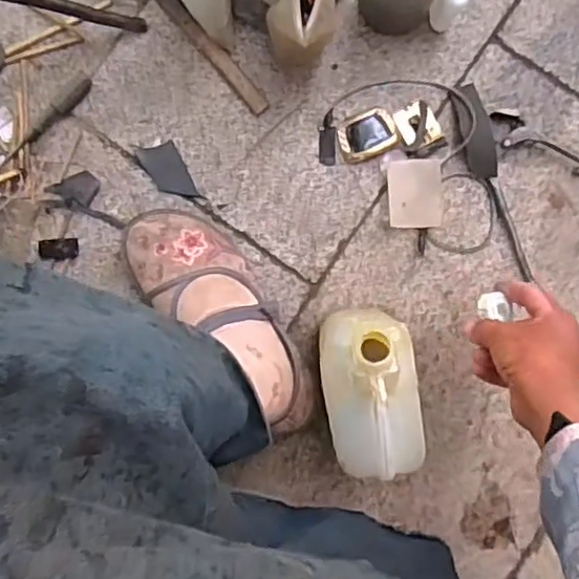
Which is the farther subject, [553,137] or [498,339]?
[553,137]

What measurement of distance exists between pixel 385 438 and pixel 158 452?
0.598 feet

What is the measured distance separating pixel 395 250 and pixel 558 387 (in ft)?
0.740

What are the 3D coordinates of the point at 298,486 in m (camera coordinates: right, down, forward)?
(0.007, 0.186, 0.645)

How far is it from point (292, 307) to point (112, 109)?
265 mm

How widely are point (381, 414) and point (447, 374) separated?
0.202 m

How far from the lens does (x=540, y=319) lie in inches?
19.69

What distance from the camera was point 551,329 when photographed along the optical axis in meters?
0.489

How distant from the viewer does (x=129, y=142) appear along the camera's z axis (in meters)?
0.621

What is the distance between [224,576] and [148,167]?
1.435 feet

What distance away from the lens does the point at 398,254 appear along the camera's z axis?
63.1 centimetres

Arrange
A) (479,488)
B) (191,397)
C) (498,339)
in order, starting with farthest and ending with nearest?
1. (479,488)
2. (498,339)
3. (191,397)

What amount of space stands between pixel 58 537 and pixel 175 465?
0.103 m

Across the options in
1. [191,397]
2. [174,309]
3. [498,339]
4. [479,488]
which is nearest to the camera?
[191,397]

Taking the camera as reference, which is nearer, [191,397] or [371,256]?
[191,397]

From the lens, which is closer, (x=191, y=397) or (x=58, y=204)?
(x=191, y=397)

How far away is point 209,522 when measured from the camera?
385 millimetres

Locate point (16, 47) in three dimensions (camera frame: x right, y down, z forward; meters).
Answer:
(-0.275, -0.243, 0.613)

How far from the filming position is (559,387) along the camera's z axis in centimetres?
44.4

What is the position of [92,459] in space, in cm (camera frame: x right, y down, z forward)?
(-9.5, 8.0, 31.5)

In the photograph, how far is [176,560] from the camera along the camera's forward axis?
0.251m

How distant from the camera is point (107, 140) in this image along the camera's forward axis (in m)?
0.621

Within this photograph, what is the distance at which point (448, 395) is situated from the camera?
0.638 metres
